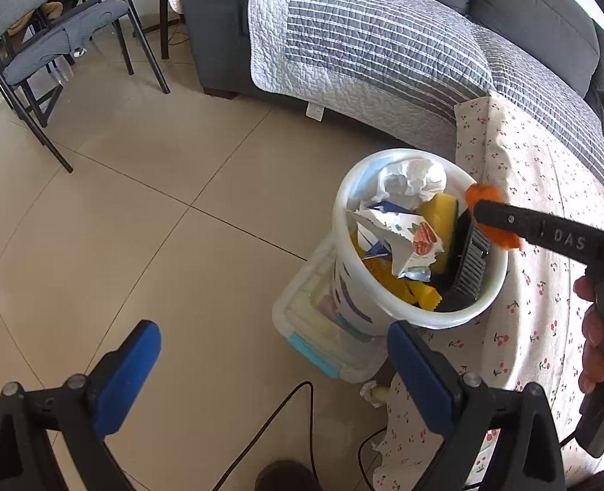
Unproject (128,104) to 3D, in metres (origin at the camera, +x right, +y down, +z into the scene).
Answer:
(-0.623, -0.527, 0.749)

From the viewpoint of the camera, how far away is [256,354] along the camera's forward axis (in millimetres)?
456

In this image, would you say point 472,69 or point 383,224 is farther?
point 472,69

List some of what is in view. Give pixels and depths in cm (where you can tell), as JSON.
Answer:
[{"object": "black cable", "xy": [260, 432]}, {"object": "clear plastic box", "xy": [320, 322]}, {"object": "peel", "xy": [483, 195]}, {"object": "white trash bin", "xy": [373, 177], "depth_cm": 27.7}, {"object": "crumpled tissue", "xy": [375, 393], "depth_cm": 39.8}, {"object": "grey sofa", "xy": [373, 45], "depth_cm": 41.6}]

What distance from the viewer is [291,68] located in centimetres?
53.3

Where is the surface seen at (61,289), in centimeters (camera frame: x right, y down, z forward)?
(-57.4, 10.8, 45.5)

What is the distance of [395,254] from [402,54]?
1.445 ft

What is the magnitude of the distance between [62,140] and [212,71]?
0.663 metres

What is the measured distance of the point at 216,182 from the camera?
60.4 centimetres

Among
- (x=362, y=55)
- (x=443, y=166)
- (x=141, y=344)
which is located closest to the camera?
(x=141, y=344)

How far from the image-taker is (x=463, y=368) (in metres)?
0.213

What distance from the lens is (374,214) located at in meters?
0.226

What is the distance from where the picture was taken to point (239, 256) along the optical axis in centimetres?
53.0

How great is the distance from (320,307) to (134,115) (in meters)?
0.866

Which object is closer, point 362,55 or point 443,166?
point 443,166

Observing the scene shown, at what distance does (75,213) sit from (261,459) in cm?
74.7

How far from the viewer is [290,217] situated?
57.5 centimetres

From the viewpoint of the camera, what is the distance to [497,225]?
15.2 centimetres
